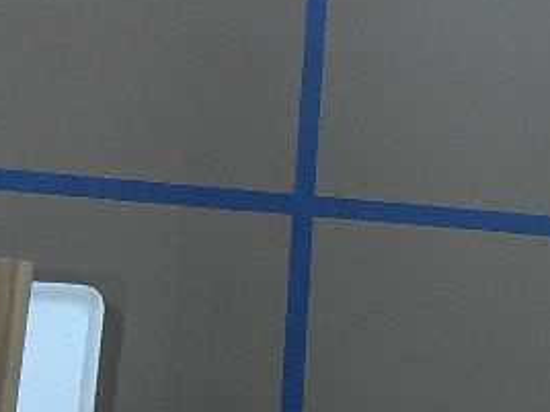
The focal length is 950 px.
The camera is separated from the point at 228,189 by 454 millimeters.
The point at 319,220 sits 457 millimeters from the camera.
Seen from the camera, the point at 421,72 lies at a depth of 474 millimeters.
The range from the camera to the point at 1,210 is 442 millimeters.
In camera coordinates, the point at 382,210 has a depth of 461 millimeters.
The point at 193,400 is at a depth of 438 millimeters.
